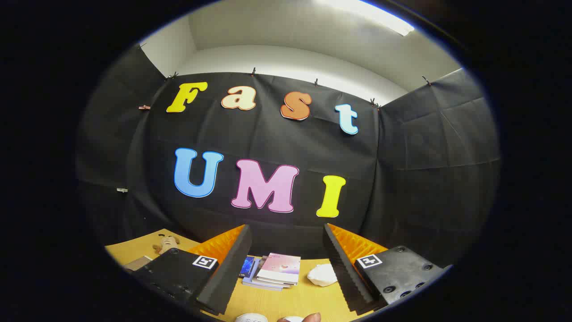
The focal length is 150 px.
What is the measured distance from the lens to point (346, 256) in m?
0.084

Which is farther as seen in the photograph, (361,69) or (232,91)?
(361,69)

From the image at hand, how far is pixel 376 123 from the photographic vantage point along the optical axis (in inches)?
40.29

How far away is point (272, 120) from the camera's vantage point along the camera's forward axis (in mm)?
877

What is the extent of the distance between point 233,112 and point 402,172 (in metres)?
1.198

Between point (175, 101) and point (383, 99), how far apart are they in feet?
6.849

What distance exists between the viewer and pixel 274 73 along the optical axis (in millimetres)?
1074

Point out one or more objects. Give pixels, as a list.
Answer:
- tabletop [308, 299]

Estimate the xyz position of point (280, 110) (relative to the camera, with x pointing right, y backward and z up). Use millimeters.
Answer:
(-61, -898, 428)

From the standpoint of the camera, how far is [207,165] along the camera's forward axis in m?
0.780

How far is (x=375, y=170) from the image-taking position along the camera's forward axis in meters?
0.953

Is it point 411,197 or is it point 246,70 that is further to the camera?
point 246,70

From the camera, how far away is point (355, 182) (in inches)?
35.77

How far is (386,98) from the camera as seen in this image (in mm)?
1264

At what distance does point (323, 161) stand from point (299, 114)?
1.265 feet

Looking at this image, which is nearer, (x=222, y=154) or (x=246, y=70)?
(x=222, y=154)

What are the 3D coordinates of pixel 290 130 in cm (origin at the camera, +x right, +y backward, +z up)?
(0.1, -88.5, 26.0)

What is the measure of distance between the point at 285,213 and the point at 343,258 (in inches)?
29.85
